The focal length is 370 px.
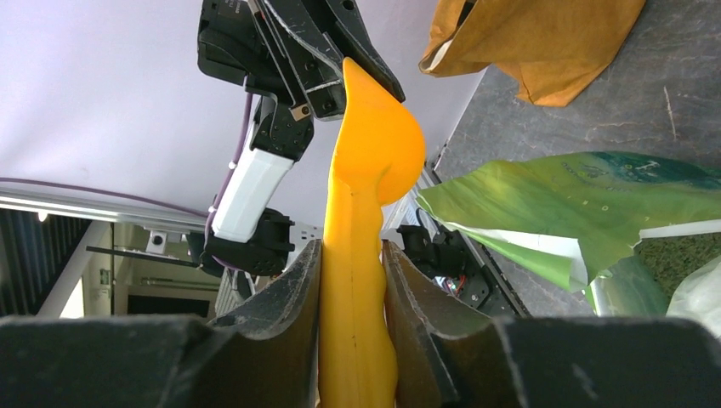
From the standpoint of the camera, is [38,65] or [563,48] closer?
[563,48]

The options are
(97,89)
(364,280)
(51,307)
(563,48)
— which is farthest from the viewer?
(51,307)

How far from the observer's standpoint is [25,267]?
370.3 cm

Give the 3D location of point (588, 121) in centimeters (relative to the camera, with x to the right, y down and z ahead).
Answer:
(32.2, -11.6, 51.0)

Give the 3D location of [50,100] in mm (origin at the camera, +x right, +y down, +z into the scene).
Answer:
(-573, -194, 674)

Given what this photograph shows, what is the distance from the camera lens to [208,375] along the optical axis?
0.039 m

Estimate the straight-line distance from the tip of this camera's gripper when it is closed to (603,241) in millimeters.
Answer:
169

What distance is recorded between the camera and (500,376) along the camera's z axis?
0.035 metres

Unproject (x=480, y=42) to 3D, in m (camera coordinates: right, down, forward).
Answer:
(0.145, -0.194, 0.436)

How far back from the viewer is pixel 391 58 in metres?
0.762

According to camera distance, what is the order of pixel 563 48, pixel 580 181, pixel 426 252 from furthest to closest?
pixel 426 252
pixel 563 48
pixel 580 181

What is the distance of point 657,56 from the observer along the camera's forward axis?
0.438 m

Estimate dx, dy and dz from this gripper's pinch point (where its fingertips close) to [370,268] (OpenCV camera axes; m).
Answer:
(0.006, 0.004, -0.027)

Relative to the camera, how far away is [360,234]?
13.3cm

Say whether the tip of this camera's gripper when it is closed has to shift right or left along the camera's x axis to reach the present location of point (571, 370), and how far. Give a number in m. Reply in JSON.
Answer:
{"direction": "right", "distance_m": 0.020}

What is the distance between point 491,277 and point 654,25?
414 mm

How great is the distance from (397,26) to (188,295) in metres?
5.389

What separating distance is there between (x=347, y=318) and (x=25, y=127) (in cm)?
88.1

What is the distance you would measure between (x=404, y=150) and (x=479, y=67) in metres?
0.427

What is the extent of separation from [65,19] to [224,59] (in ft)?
1.604

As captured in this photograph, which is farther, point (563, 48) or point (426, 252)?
point (426, 252)

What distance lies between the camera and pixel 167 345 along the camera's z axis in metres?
0.033

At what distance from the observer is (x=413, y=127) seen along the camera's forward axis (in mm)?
179

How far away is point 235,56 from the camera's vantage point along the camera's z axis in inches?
12.75

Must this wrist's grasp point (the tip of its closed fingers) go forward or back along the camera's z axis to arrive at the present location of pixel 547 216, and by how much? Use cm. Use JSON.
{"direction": "forward", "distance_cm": 9.4}

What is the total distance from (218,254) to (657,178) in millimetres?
510
